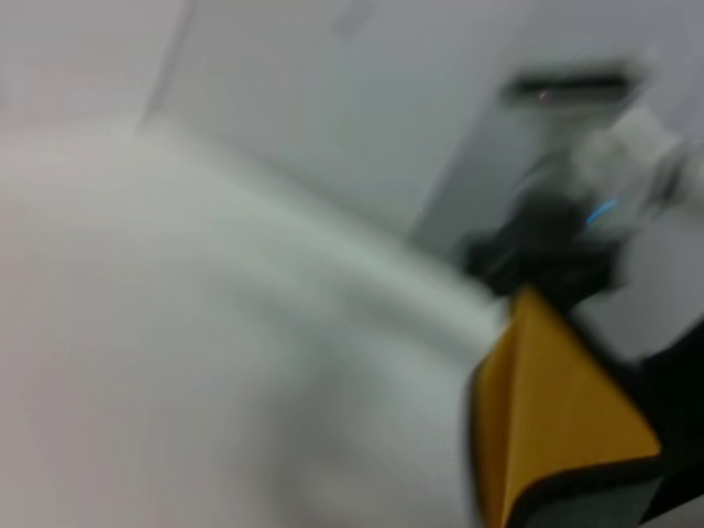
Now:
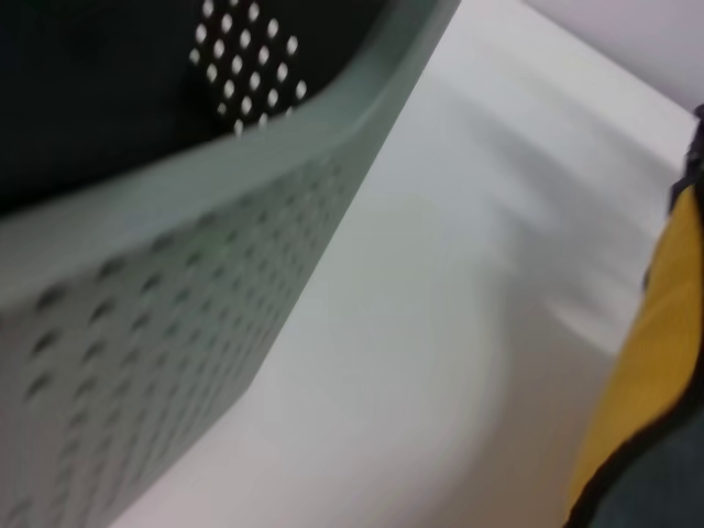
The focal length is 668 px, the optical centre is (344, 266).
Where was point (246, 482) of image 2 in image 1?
out of view
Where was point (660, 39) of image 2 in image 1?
[346, 125]
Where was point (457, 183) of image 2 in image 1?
[146, 261]
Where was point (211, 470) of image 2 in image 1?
out of view
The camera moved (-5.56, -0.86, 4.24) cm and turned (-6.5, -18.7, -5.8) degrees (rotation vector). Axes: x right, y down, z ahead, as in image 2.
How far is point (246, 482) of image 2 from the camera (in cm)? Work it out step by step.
Match in image 1: out of view, so can't triangulate
Estimated depth ≈ 24.8 cm
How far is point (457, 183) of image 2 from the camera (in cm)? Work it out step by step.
Match in image 1: (146, 261)
Lens distortion: small
Without the rotation = (146, 261) rotated by (6.5, 18.7, 5.8) degrees = (374, 177)
Parallax in x = 374 − 457 = -83 px
Pixels from centre = 374 − 344 = 30 px
Depth = (focal length × move right − pixels from centre × move ahead) / parallax = (668 × (-5.56) − 30 × 4.24) / (-83) = (-3714.08 − 127.2) / (-83) = -3841.28 / (-83) = 46.3 cm
